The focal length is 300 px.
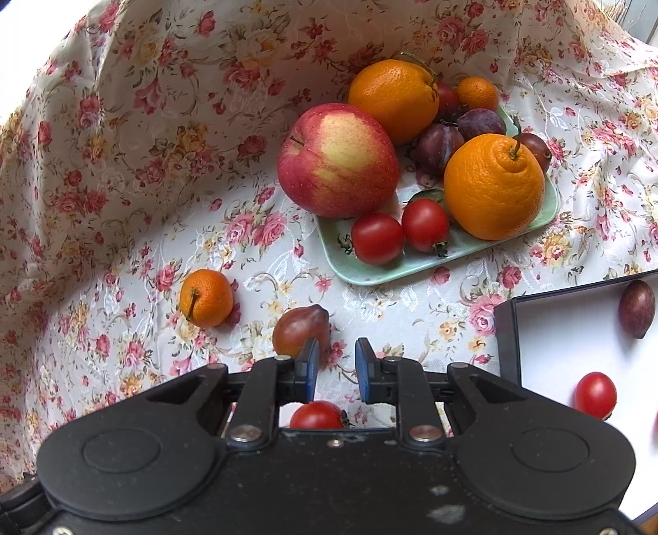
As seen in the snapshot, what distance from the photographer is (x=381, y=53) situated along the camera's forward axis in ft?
0.63

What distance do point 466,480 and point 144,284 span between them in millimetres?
287

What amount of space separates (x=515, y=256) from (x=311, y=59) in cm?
20.5

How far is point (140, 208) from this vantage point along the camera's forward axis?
251mm

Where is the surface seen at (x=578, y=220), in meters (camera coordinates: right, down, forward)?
(0.184, -0.037, 0.180)

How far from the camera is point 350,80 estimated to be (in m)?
0.21

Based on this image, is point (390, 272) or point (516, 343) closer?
point (516, 343)

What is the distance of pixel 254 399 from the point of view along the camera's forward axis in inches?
2.73

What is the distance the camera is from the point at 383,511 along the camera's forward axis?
0.04 meters

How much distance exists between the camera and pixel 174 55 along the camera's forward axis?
147mm

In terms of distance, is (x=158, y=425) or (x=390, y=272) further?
(x=390, y=272)

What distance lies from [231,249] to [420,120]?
0.17 metres

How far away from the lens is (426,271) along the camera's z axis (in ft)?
0.67

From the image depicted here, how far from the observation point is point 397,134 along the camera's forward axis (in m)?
0.20

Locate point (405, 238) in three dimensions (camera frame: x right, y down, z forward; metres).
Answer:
(0.047, -0.021, 0.209)

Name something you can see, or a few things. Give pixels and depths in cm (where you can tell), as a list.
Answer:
- cherry tomato (595,395)
- dark plum (636,309)
- reddish plum (296,329): 15.9 cm
- black-walled box (506,342): 16.0 cm
- apple (337,161): 15.8 cm
- green plate (370,276): 20.3 cm

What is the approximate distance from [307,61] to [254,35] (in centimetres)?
4.6

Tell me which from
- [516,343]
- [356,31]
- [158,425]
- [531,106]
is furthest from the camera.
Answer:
[531,106]
